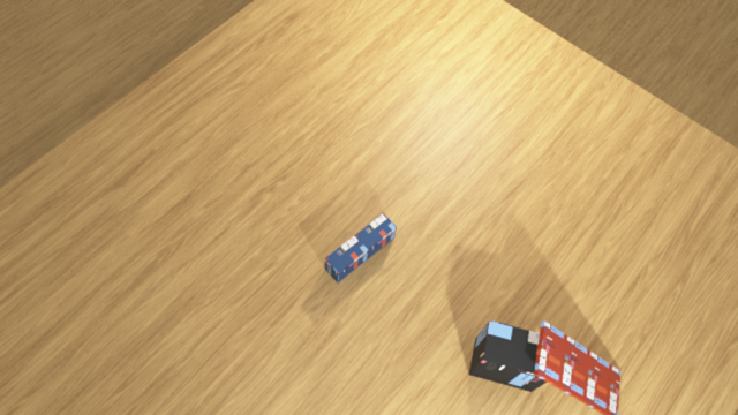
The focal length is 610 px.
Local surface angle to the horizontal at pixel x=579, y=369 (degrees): 38
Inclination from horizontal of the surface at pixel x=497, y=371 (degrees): 90
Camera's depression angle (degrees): 63
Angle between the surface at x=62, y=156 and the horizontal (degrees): 0
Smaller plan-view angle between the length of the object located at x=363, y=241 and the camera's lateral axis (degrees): 41
